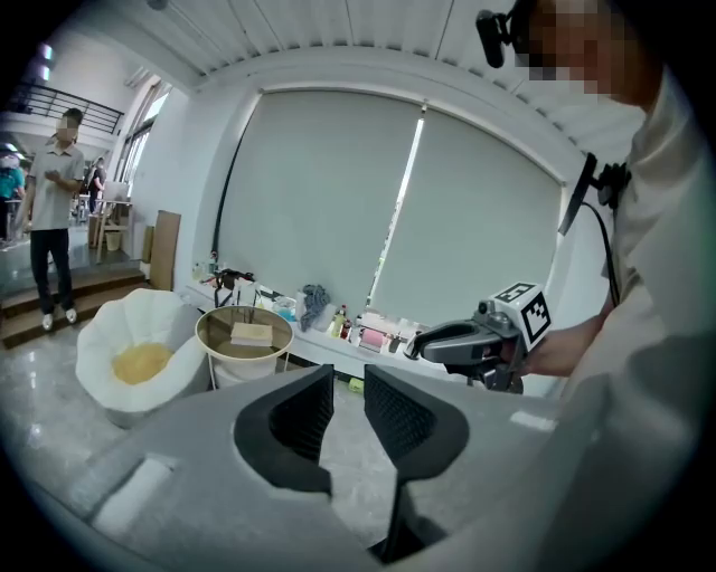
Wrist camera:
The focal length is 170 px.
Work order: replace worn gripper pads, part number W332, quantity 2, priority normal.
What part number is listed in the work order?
The part number listed is W332.
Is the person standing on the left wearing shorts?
No, that person is wearing long dark trousers.
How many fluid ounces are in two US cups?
Two US cups hold 16 US fluid ounces.
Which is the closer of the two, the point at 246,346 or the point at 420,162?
The point at 246,346.
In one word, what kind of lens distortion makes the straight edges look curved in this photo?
Fisheye
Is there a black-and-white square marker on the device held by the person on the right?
Yes, the device has black-and-white square markers on it.
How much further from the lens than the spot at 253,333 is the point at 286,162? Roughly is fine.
0.5m.
